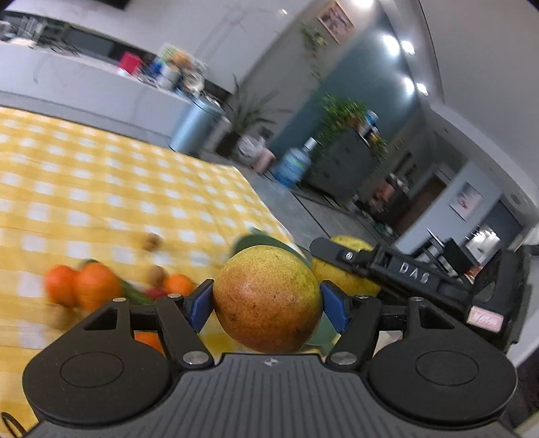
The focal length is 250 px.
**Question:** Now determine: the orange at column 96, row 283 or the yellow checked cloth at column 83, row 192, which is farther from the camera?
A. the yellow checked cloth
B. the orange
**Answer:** A.

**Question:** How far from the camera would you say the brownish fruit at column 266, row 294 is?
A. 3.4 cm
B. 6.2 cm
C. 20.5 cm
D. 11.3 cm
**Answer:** D.

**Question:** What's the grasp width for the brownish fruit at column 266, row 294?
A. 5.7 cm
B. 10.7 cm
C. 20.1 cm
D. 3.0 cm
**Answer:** A.

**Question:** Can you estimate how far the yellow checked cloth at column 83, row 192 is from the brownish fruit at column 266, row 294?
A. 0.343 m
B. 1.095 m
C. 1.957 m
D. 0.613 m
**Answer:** A.

